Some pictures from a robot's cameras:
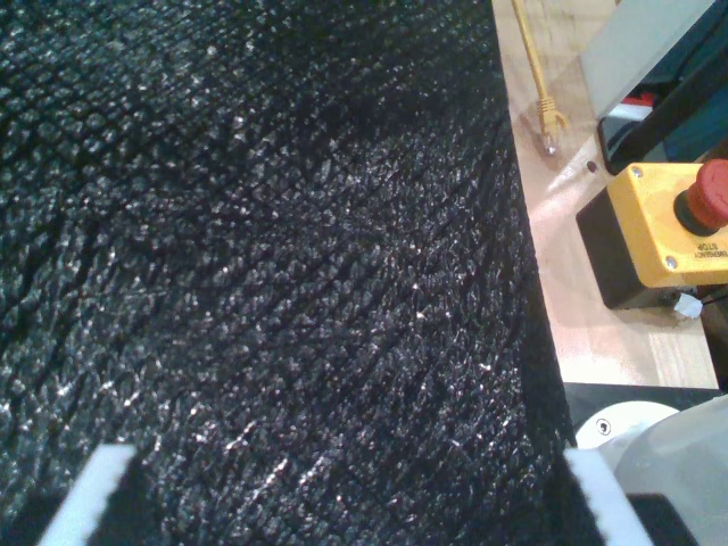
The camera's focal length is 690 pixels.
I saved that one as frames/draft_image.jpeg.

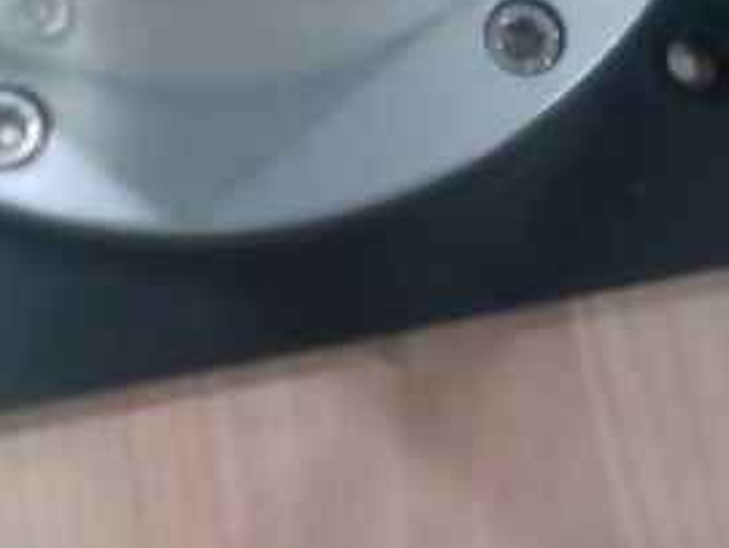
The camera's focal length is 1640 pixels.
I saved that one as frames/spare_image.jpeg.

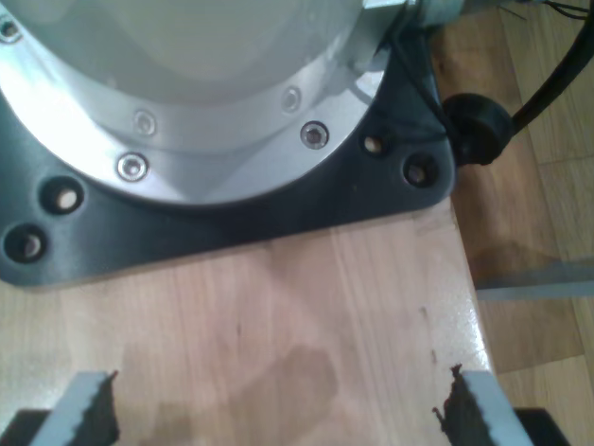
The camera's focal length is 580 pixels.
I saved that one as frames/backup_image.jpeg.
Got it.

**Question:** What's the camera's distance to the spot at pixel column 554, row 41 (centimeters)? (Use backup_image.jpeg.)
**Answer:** 113

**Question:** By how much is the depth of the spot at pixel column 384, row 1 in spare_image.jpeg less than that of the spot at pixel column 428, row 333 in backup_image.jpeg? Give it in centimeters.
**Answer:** 7

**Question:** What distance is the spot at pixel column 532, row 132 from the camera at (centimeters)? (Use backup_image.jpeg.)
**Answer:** 104

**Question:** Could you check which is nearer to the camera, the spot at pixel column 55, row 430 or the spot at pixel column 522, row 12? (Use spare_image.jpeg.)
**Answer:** spot at pixel column 522, row 12

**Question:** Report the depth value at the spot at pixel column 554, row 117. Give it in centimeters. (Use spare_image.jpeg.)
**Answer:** 18

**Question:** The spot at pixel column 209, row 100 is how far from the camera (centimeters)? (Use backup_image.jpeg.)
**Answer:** 10

